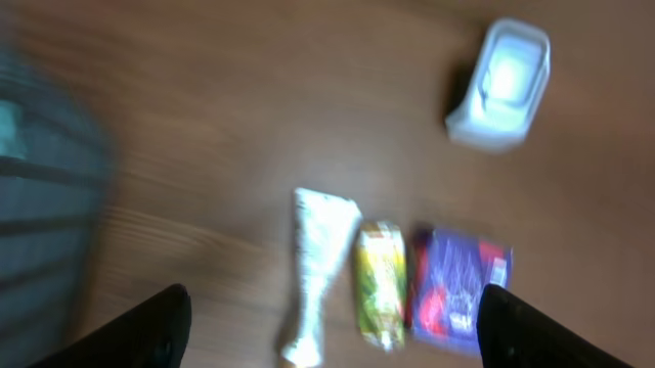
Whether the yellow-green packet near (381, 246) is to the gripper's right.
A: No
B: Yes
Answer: B: Yes
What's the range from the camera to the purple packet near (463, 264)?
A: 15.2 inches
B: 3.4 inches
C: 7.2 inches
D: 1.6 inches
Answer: A: 15.2 inches
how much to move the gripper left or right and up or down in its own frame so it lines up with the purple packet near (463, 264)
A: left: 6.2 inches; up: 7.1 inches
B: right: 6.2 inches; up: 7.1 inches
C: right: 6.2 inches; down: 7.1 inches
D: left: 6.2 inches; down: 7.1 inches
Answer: C: right: 6.2 inches; down: 7.1 inches
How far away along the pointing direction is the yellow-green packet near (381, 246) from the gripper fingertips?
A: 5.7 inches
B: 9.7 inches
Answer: B: 9.7 inches
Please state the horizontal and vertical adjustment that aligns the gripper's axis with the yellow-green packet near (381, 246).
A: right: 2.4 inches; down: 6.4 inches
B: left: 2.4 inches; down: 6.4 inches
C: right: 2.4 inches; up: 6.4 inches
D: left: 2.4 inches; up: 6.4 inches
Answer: A: right: 2.4 inches; down: 6.4 inches
